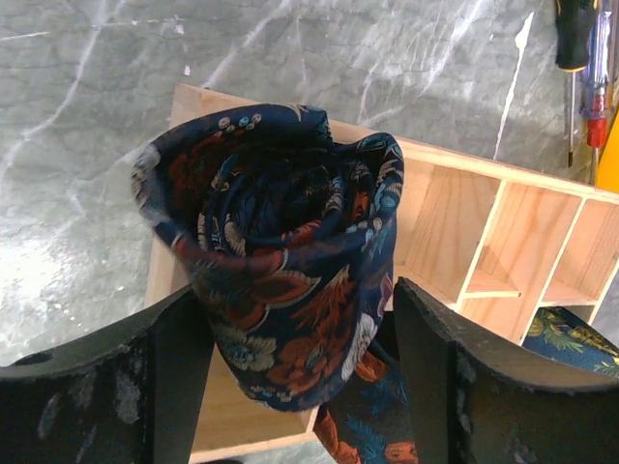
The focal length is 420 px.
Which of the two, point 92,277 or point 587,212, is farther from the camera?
point 587,212

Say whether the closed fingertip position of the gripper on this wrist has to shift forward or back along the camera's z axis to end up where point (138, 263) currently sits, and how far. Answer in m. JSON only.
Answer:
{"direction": "forward", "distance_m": 0.051}

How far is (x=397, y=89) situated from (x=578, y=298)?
204 mm

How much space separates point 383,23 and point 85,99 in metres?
0.142

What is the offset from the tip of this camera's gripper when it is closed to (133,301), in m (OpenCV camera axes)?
(-0.085, 0.015, 0.057)

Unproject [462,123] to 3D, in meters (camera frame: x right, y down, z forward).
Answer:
(0.094, -0.067, 0.253)

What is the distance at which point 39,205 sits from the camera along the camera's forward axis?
174 millimetres

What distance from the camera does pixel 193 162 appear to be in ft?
0.376

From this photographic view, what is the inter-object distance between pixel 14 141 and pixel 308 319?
13.7 centimetres

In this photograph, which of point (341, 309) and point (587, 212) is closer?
point (341, 309)

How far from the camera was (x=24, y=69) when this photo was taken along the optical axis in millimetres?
156

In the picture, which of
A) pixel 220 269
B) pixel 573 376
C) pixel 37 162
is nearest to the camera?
pixel 573 376

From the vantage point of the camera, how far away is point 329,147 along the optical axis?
0.141 m

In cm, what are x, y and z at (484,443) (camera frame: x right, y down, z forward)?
(2.8, 3.4, 6.6)

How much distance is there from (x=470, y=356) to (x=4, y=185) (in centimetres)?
18.0

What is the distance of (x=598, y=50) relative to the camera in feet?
0.844

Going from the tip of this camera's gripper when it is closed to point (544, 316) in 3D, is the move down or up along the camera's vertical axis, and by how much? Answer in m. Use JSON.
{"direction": "down", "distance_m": 0.038}

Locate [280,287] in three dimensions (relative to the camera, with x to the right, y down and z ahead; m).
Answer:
(-0.007, 0.013, 0.101)

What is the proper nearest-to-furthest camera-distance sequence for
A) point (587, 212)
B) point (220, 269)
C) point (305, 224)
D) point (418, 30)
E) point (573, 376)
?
point (573, 376) < point (220, 269) < point (305, 224) < point (418, 30) < point (587, 212)

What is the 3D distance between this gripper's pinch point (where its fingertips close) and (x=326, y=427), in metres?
0.100

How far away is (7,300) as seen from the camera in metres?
0.182

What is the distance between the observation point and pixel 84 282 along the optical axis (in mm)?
193

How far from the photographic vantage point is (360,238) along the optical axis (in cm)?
10.6

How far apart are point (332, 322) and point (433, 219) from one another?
6.14 inches

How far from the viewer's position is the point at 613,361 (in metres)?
0.251

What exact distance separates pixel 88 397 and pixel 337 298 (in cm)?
6.2

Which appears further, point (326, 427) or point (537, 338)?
point (537, 338)
